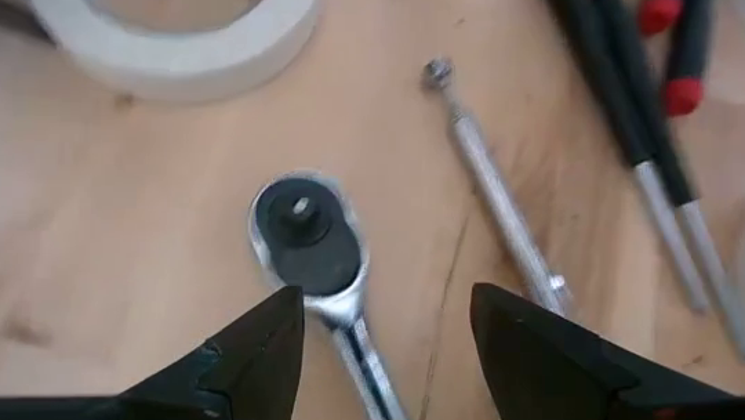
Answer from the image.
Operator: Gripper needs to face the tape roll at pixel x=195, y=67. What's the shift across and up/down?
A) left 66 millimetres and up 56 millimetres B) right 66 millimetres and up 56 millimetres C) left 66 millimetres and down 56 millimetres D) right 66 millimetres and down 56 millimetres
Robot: A)
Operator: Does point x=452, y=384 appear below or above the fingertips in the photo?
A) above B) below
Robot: B)
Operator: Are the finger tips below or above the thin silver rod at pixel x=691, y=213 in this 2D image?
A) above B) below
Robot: B)
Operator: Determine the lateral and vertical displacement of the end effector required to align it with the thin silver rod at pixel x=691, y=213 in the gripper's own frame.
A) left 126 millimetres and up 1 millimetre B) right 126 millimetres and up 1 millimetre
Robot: B)
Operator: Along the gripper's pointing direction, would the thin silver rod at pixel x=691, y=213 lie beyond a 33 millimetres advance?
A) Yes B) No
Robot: A)
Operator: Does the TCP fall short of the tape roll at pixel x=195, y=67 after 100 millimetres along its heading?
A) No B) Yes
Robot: A)
